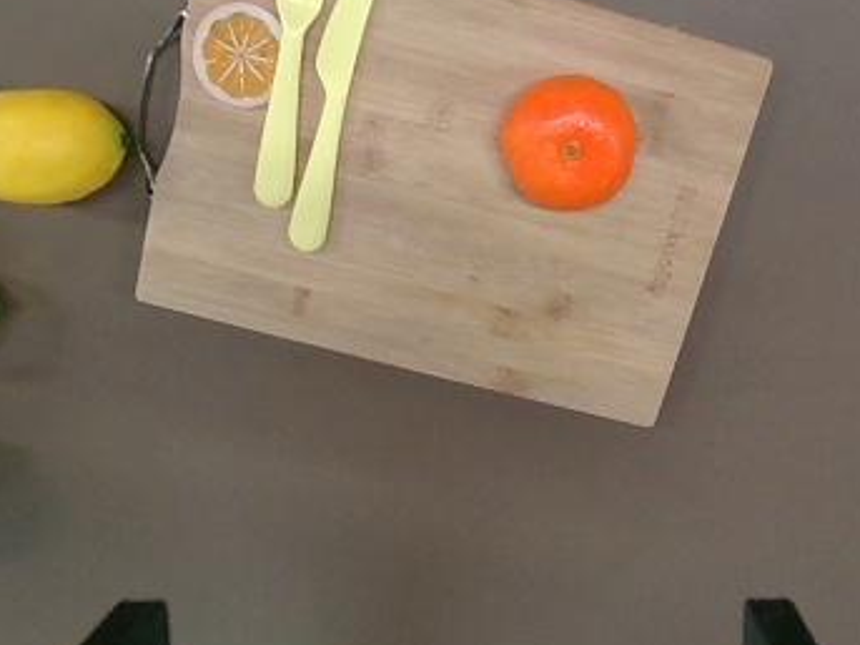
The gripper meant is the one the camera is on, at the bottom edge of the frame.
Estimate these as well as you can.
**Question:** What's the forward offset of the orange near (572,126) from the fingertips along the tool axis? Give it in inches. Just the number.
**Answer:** 14

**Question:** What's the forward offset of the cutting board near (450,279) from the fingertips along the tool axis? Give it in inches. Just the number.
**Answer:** 17

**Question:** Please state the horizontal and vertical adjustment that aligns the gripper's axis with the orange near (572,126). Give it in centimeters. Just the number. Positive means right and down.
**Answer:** (4, -10)

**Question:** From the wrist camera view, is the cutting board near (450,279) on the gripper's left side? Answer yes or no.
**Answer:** Yes.

